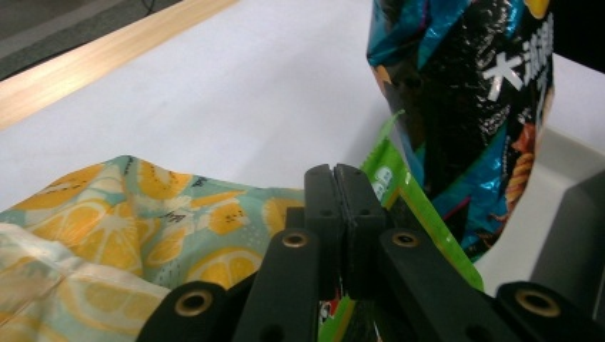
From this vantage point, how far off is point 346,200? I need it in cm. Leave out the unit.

8.9

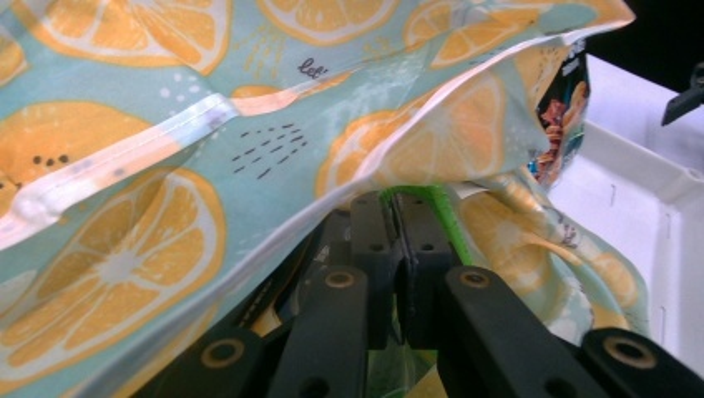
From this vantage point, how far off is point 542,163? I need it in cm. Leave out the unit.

27.2

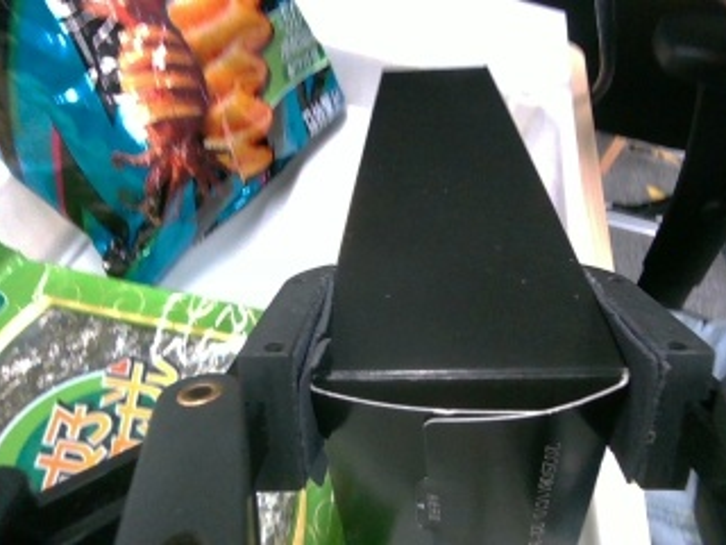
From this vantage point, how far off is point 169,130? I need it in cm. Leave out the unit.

16.8

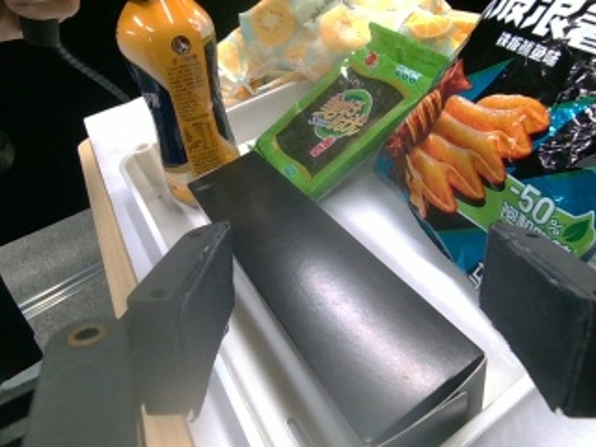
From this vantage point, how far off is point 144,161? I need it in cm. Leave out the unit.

34.5

